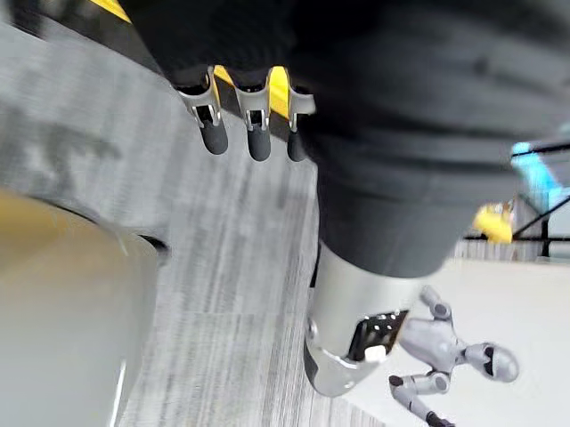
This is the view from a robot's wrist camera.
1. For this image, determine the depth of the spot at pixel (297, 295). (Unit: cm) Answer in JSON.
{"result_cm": 78.6}
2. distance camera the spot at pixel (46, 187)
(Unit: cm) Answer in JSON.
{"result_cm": 44.3}
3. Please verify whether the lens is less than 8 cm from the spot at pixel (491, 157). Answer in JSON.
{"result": true}
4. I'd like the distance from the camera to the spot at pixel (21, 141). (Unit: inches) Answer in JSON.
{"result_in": 16.9}
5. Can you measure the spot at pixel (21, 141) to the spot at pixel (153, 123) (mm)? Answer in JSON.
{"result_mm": 209}
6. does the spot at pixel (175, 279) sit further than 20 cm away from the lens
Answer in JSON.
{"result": true}
